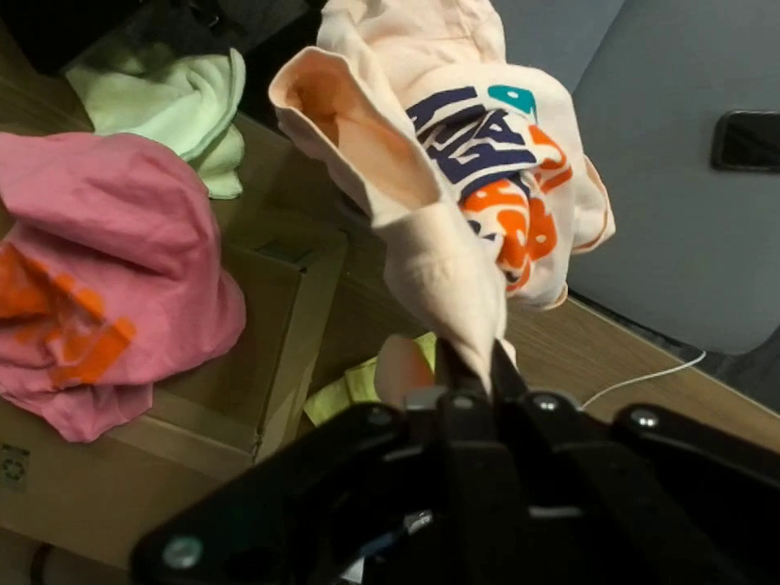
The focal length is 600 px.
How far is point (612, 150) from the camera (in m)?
0.83
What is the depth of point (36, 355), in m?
0.54
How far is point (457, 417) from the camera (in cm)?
12.3
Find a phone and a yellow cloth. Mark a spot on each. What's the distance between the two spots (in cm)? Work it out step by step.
Phone: at (779, 142), depth ~ 79.1 cm
Yellow cloth: at (351, 390), depth ~ 78.6 cm
Difference in the image plane ~ 65.5 cm
Depth difference = 79.1 - 78.6 = 0.5 cm
Total distance = sqrt(difference in the image plane**2 + depth difference**2) = sqrt(65.5**2 + 0.5**2) = 65.5 cm
